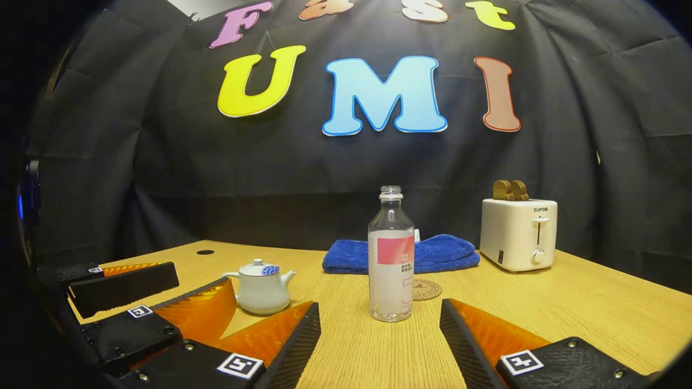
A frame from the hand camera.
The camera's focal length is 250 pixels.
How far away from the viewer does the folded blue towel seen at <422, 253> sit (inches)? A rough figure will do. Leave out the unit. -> 20
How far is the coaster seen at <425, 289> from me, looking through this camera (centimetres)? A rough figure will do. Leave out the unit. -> 36
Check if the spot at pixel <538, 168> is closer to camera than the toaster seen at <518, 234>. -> No
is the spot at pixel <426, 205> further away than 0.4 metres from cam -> Yes
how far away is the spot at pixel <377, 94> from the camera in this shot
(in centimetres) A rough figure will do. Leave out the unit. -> 64
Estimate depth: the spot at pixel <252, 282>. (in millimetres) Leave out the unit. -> 284
